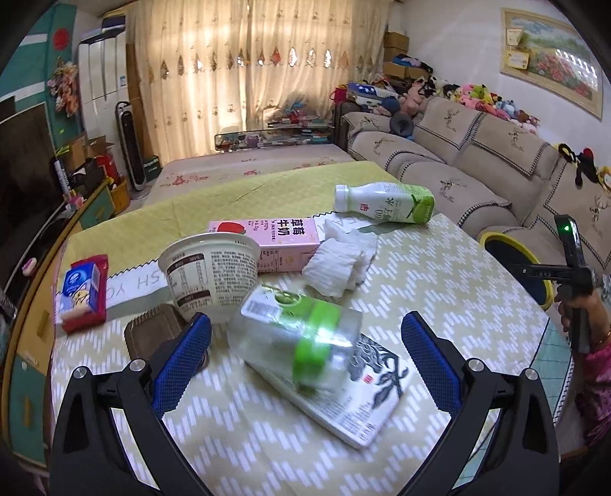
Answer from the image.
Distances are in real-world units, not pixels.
The spot at pixel column 229, row 110 lies at a distance from the spot at pixel column 274, row 190 of about 100.5 in.
Along the optical axis, the spot at pixel column 229, row 110 is offset behind the spot at pixel column 361, row 169 by 71.3 in.
Seen from the camera, the spot at pixel column 217, row 226 lies at a depth of 9.9 in.
The spot at pixel column 146, row 325 lies at roughly 6.4 in from the camera.
The distance from the camera to the spot at pixel column 272, row 446 comes out to 5.0 in.
